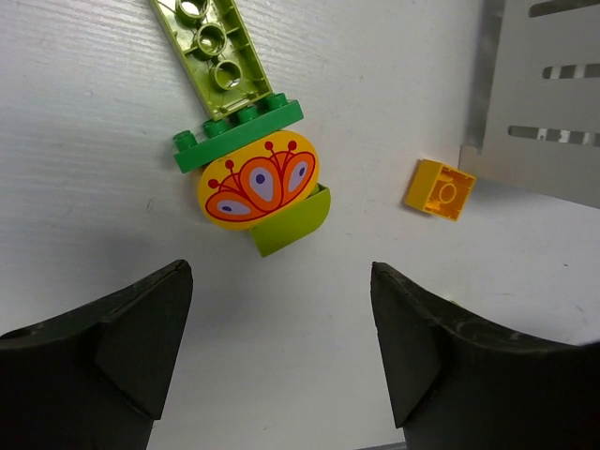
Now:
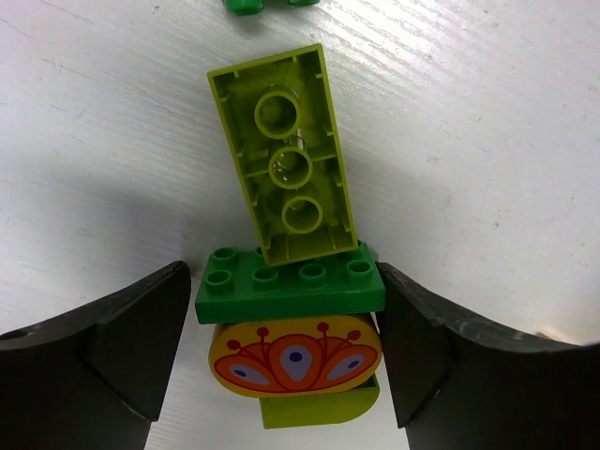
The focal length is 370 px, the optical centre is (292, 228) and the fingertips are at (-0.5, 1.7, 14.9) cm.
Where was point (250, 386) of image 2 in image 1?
[238, 218]
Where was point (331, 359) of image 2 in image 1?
[285, 172]
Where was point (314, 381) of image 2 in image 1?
[281, 197]
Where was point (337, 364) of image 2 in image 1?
[291, 175]
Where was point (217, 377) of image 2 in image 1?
[212, 218]
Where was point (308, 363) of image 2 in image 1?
[271, 181]
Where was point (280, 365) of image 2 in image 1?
[252, 190]
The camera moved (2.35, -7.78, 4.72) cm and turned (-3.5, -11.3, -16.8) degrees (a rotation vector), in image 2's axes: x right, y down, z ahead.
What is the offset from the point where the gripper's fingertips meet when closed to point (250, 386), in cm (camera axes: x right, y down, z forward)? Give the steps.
Same point in image 1: (238, 218)
Lens distortion: small
Corrected for the turn = (238, 218) rotated by (3.5, 11.3, 16.8) degrees = (319, 191)
Disparity in y = 191 - 386 = -195 px
Pixels from centre = 191 - 228 = -37 px
Depth = (focal length * move down - pixels from centre * move ahead) / disparity = (370 * (-7.78) - (-37) * 4.72) / (-195) = (-2878.6 - (-174.64)) / (-195) = -2703.96 / (-195) = 13.9 cm
Right of the camera = (x - centre x) * depth / focal length = (250 - 292) * 13.9 / 370 = -1.6 cm
Down from the camera = (y - centre y) * depth / focal length = (386 - 228) * 13.9 / 370 = 5.9 cm
Offset = (right, down, depth) - fingertips = (-1.6, 5.9, 13.9) - (-0.5, 1.7, 14.9) = (-1.1, 4.2, -1.0) cm
Between the fingers? no
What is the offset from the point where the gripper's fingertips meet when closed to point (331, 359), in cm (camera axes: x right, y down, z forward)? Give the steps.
Same point in image 1: (285, 172)
Lens distortion: small
Corrected for the turn = (285, 172) rotated by (3.5, 11.3, 16.8) degrees = (379, 159)
Disparity in y = 159 - 359 = -200 px
Pixels from centre = 159 - 228 = -69 px
Depth = (focal length * move down - pixels from centre * move ahead) / disparity = (370 * (-7.78) - (-69) * 4.72) / (-200) = (-2878.6 - (-325.68)) / (-200) = -2552.92 / (-200) = 12.8 cm
Right of the camera = (x - centre x) * depth / focal length = (331 - 292) * 12.8 / 370 = 1.3 cm
Down from the camera = (y - centre y) * depth / focal length = (359 - 228) * 12.8 / 370 = 4.5 cm
Offset = (right, down, depth) - fingertips = (1.3, 4.5, 12.8) - (-0.5, 1.7, 14.9) = (1.8, 2.8, -2.1) cm
Between the fingers? maybe
